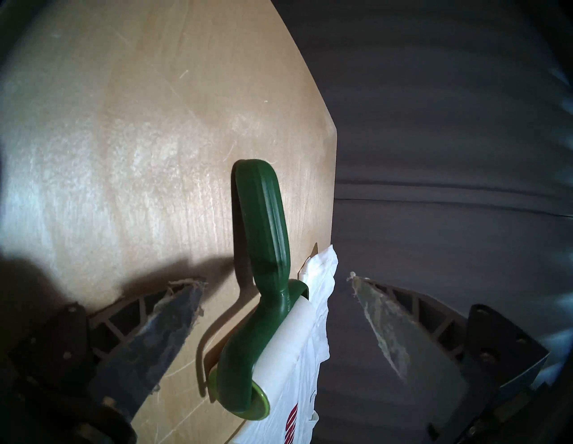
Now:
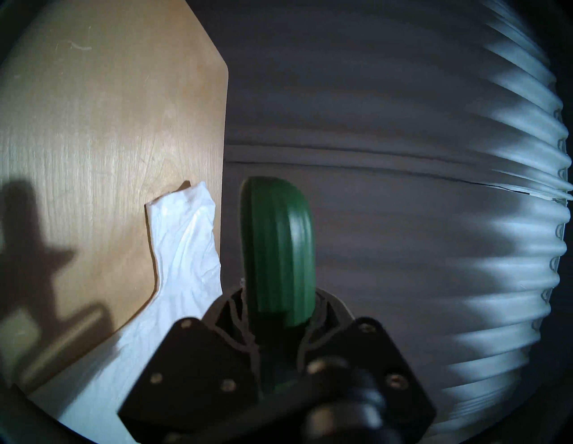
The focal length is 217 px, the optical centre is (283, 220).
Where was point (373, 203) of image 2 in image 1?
[465, 241]
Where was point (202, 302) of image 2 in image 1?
[315, 345]
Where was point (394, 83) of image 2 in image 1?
[480, 115]
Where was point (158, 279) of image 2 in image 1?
hidden
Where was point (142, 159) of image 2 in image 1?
[299, 237]
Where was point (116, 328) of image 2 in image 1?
hidden
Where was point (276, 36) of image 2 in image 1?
[358, 78]
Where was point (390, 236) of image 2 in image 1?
[483, 276]
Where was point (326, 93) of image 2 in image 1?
[412, 130]
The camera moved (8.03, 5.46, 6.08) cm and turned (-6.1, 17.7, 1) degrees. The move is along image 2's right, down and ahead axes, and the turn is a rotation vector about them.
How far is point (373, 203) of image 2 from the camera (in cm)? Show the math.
Same point in image 1: (465, 241)
Lens distortion: too large to triangulate
Depth by eye ≈ 100.0 cm
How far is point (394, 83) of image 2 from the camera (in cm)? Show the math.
Same point in image 1: (480, 115)
Lens distortion: too large to triangulate
Depth by eye ≈ 89.0 cm
